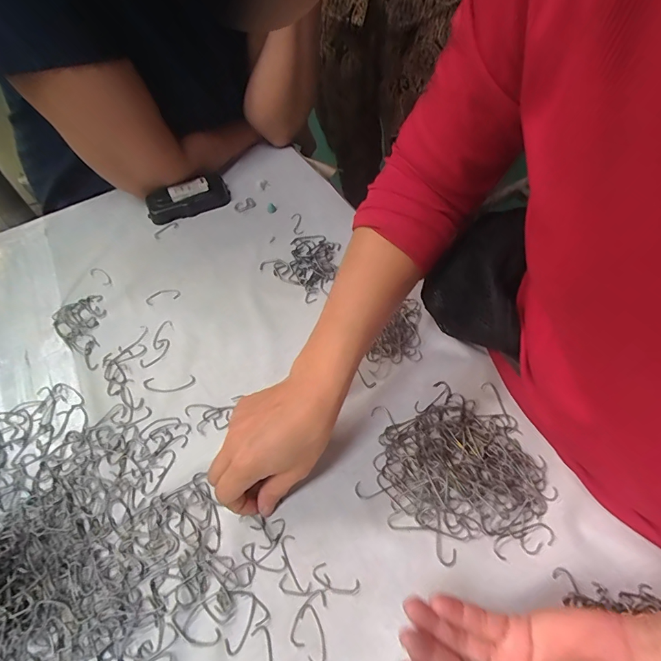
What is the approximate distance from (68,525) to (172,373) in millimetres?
152

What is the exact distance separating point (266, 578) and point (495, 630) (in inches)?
6.34

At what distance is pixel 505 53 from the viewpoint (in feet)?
0.69

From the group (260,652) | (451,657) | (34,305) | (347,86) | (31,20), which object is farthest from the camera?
(347,86)

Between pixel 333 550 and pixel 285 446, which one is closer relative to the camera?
pixel 285 446

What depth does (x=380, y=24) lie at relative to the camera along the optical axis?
0.88m

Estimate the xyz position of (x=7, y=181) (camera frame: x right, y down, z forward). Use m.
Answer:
(-1.229, -0.568, 1.568)

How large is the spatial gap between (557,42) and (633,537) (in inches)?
13.25

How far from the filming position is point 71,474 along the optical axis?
0.36 metres

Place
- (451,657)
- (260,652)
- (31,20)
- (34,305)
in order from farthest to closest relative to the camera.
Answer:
(34,305) > (31,20) > (260,652) > (451,657)

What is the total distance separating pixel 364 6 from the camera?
86.0 centimetres

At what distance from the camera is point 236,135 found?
60.8 centimetres

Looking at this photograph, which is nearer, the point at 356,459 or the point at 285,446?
the point at 285,446

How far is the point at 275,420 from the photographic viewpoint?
0.30 meters

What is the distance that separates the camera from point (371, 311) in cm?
31.6

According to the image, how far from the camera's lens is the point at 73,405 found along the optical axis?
0.40 metres

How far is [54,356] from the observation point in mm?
434

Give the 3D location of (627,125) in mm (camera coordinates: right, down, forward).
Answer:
(111, -76, 154)

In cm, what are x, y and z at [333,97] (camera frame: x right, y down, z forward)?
(0.8, -58.9, 104.5)

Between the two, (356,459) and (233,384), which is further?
(233,384)

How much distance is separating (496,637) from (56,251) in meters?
0.59

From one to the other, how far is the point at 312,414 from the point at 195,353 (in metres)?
0.19
